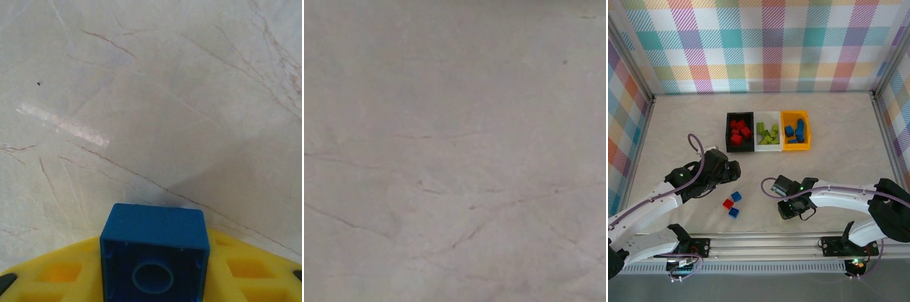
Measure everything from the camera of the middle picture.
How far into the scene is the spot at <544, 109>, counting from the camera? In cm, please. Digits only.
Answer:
27.4
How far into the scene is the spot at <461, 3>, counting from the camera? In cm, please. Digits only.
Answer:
27.1
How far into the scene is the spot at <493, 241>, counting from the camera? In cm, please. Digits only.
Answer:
25.5
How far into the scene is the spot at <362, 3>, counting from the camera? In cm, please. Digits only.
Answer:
25.7
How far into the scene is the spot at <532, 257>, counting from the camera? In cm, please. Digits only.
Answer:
25.9
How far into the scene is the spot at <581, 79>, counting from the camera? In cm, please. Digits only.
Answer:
28.3
